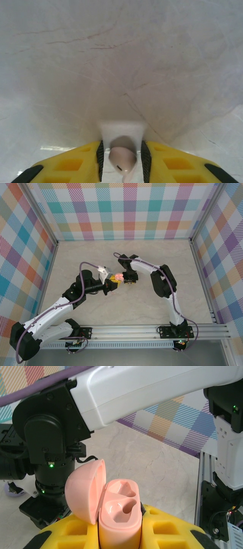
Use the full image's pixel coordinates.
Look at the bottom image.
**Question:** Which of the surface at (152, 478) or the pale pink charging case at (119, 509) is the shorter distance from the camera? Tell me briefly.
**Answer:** The pale pink charging case at (119, 509), it seems.

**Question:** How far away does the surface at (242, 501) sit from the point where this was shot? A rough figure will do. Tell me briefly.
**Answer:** It's about 14 inches away.

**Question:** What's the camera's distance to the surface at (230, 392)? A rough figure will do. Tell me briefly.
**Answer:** Roughly 7 inches from the viewpoint.

